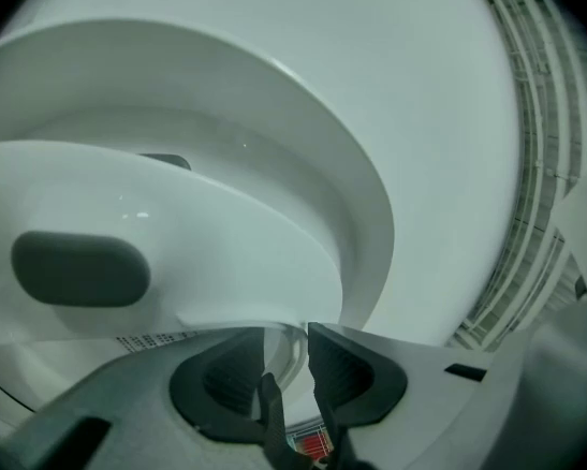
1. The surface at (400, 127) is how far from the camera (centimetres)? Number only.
14.0
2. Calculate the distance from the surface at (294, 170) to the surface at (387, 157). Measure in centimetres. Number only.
11.2
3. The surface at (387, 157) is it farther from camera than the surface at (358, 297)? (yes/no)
No.
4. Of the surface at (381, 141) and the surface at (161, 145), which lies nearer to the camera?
surface at (161, 145)
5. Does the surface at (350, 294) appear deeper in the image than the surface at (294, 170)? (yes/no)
Yes.
